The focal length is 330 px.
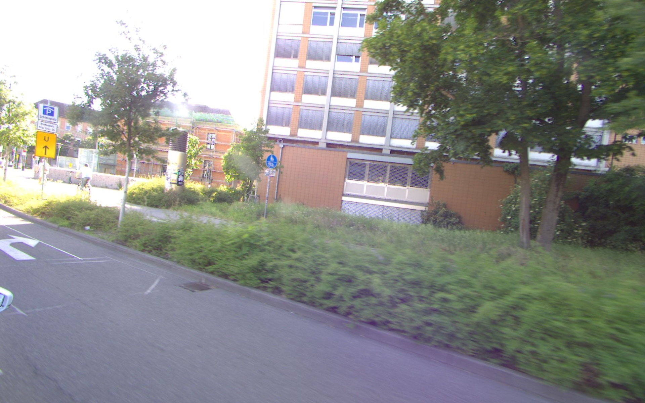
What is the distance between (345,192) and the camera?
23.3m

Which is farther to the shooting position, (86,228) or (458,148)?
(458,148)

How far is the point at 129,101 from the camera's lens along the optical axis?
25.7ft

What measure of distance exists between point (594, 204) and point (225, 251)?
21905 mm

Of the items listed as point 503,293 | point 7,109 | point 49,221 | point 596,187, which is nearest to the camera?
point 503,293

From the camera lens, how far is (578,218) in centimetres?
1842

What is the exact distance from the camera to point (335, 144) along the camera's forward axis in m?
35.4

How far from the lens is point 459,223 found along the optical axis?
2149 cm

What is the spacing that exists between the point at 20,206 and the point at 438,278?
14.2 meters

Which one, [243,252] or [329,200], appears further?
[329,200]

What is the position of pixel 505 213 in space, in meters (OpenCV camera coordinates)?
(11.10, 0.18, 20.24)

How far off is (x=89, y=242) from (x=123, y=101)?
10.8 feet

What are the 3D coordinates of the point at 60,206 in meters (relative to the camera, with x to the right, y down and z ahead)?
(-7.60, -0.11, 9.59)

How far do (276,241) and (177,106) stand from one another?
5.41 m

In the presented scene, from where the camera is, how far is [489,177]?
2121 cm

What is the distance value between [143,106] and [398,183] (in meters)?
17.4

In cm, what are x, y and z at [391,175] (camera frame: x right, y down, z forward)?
(460, -232, 2268)

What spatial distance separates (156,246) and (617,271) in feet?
41.5

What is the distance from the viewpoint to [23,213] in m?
10.6

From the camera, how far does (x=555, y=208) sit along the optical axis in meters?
11.4

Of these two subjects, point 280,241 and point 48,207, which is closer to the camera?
point 280,241

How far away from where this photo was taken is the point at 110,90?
7.74m

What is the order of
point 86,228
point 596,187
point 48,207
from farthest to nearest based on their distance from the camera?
1. point 596,187
2. point 48,207
3. point 86,228
